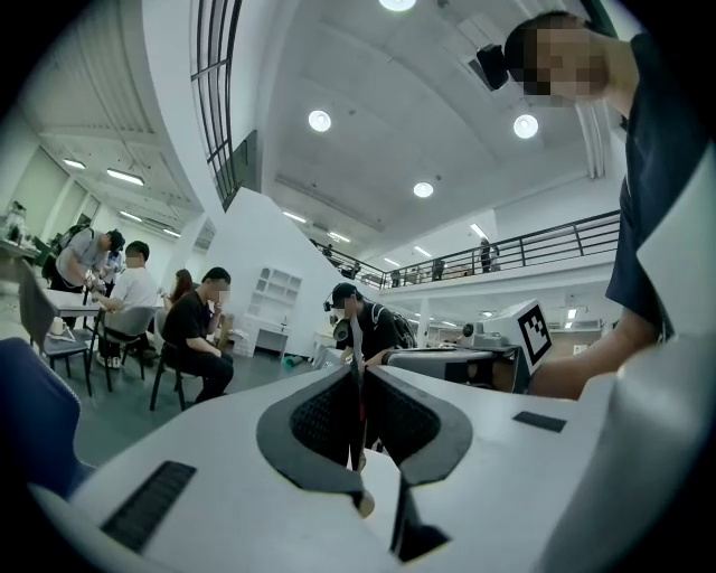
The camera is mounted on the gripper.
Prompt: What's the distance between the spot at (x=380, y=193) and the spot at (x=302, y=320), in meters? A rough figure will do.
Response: That's roughly 5.80 meters.

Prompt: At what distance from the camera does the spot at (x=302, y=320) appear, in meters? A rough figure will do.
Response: Approximately 4.33 meters.

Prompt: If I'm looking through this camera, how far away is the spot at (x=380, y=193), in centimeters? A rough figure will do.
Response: 652 centimeters.

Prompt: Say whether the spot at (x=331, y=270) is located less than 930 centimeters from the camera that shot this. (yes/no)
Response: yes

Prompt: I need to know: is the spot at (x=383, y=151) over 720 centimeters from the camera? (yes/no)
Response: no

